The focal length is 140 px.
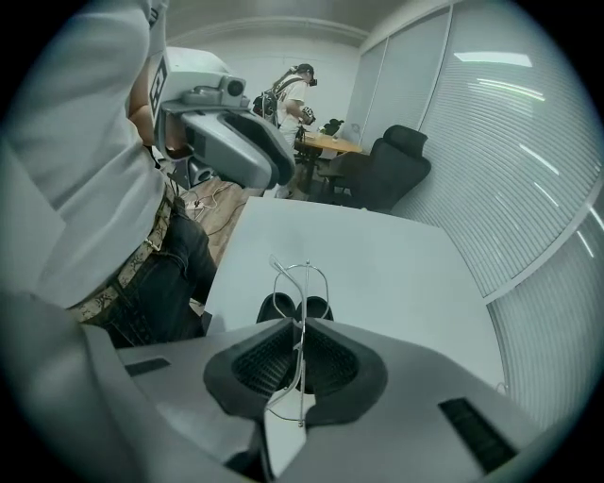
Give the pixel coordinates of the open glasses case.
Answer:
[293, 308]

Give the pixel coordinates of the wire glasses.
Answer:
(302,278)

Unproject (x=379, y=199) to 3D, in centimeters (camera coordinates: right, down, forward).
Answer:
(56.0, -33.2, 93.5)

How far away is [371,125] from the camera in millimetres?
1267

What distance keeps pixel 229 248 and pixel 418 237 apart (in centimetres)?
67.2

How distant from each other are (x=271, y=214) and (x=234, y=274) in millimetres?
222

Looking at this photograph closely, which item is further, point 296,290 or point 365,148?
point 365,148

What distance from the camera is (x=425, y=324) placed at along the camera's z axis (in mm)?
264

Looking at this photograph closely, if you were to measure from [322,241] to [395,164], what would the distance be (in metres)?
0.871

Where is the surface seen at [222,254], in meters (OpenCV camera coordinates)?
(-0.697, 0.079, 1.134)

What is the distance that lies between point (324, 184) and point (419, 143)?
1411 mm

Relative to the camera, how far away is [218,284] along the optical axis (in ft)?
0.894

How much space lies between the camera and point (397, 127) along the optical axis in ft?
2.260

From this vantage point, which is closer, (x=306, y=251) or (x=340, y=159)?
(x=306, y=251)

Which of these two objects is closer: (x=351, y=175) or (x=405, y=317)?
(x=405, y=317)

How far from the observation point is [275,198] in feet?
1.633

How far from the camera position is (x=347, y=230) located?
0.442 m

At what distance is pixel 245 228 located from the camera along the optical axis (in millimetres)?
385

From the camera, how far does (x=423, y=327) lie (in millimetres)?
260
